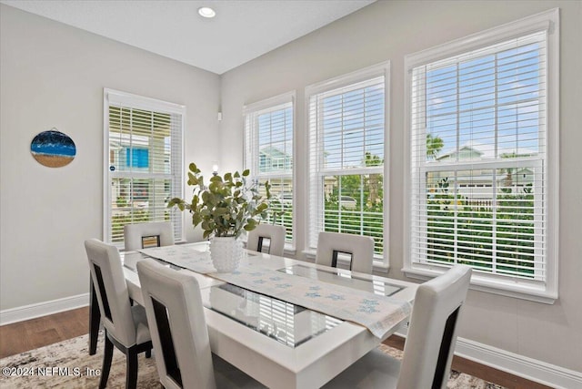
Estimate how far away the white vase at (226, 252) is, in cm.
192.6
